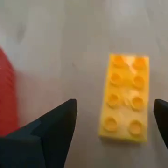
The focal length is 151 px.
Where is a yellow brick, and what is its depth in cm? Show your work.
Pixel: (125, 102)
Edges: (122, 140), (131, 54)
Size in pixels = √((131 - 122)² + (140 - 54)²) = 86 px
Actual size ≈ 6.3 cm
Distance from the camera = focal length × actual size / size in pixels = 151 × 6.3 / 86 = 11.1 cm
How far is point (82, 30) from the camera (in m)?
0.163
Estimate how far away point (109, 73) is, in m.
0.113
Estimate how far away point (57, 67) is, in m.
0.145
